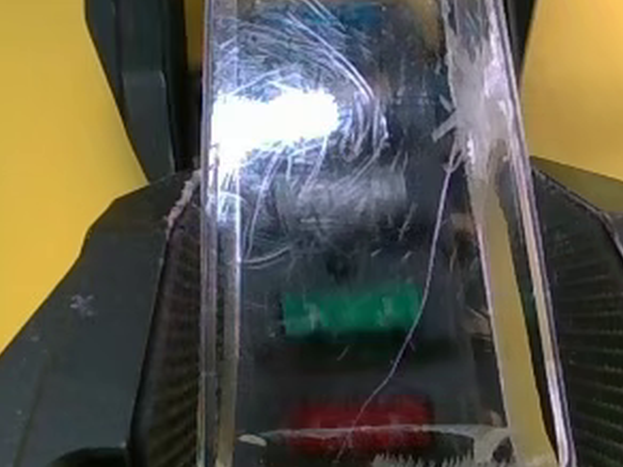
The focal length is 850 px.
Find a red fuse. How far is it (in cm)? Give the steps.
Location: (387, 425)
Opposite edges: (290, 430), (433, 421)
Apparent span = √((433 - 290)² + (430 - 421)²) = 143 px
Physical span ≈ 1.5 cm
Depth = focal length · physical span / apparent span = 850 · 1.5 / 143 = 8.9 cm
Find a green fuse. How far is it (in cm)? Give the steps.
Location: (387, 308)
Opposite edges: (285, 317), (421, 304)
Apparent span = √((421 - 285)² + (317 - 304)²) = 137 px
Physical span ≈ 1.6 cm
Depth = focal length · physical span / apparent span = 850 · 1.6 / 137 = 9.9 cm
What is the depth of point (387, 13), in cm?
11.9
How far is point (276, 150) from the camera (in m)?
0.109
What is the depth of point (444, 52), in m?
0.117
